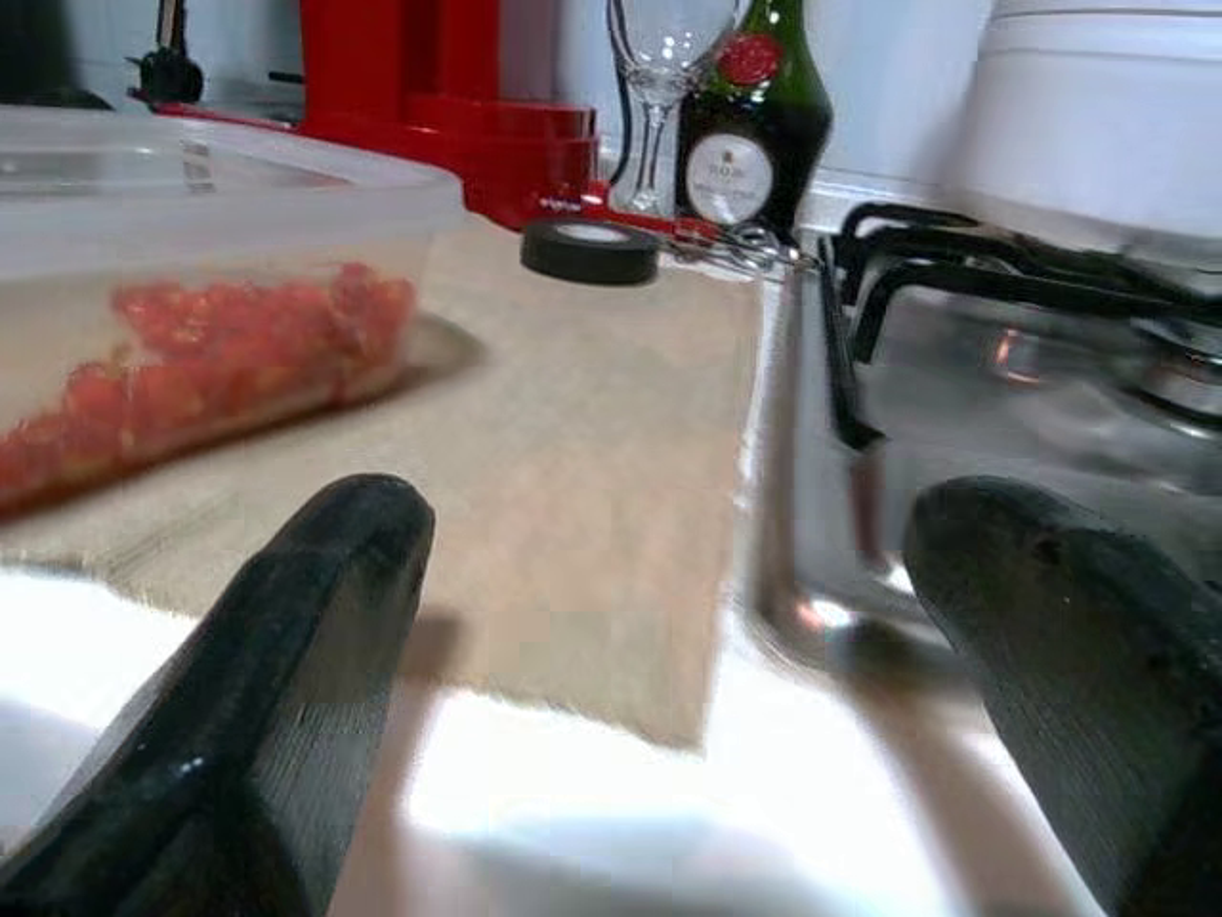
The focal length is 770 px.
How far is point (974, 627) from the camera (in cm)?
9.1
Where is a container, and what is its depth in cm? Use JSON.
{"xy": [201, 295], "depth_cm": 15.8}
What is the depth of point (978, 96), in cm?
41.1
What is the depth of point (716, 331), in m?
0.32
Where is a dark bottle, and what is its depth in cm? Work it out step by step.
Pixel: (757, 123)
Opposite edges: (687, 96), (829, 129)
Span in pixels = √((829 − 687)² + (129 − 96)²) = 146 px
Real span ≈ 9.2 cm
Depth = focal length × real span / span in pixels = 770 × 9.2 / 146 = 48.5 cm
